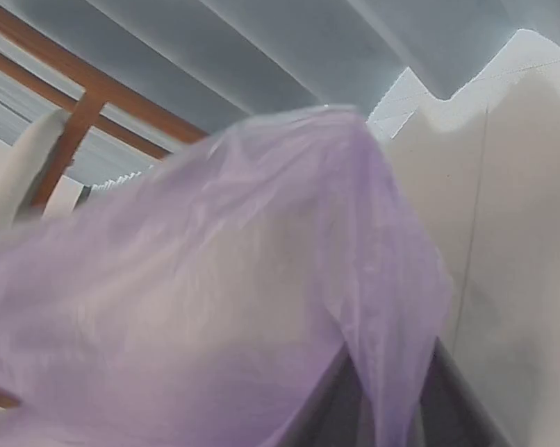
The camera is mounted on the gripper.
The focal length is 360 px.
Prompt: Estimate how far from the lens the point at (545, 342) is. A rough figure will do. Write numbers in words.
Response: two hundred seventy-eight millimetres

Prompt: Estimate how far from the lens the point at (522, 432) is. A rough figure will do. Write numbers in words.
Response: two hundred sixty-eight millimetres

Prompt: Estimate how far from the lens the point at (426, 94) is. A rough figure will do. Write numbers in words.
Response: five hundred twenty-two millimetres

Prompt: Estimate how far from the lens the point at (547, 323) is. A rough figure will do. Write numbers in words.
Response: two hundred eighty-two millimetres

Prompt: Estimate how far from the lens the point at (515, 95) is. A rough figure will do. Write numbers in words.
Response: three hundred eighty-six millimetres

